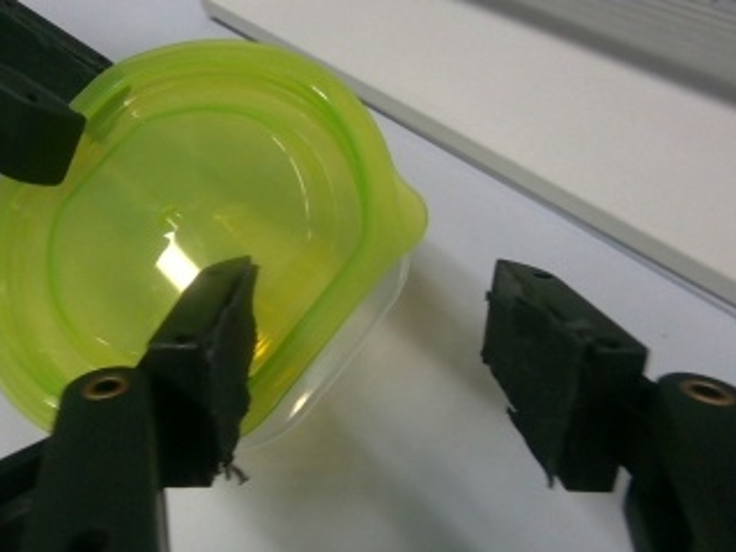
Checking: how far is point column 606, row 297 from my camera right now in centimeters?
18.0 centimetres.
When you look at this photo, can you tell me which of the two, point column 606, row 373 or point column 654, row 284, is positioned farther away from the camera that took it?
Point column 654, row 284.
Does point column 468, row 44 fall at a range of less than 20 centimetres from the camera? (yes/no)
No.
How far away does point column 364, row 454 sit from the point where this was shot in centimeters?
14.9 centimetres.
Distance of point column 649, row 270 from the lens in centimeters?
18.6 centimetres.
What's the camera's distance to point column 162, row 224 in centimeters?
11.9 centimetres.
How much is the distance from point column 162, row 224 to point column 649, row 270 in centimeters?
16.5 centimetres.
